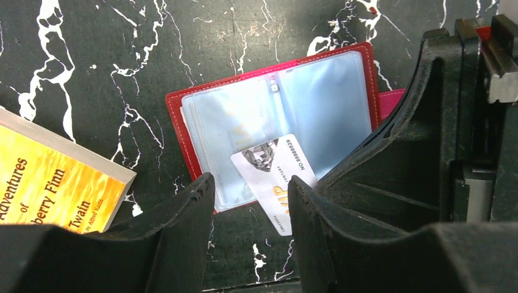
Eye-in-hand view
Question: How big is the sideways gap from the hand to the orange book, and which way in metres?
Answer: 0.132 m left

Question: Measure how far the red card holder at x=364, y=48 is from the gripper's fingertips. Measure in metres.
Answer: approx. 0.137 m

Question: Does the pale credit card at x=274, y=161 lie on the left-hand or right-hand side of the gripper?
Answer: right

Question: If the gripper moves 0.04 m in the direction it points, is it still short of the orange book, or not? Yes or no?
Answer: no

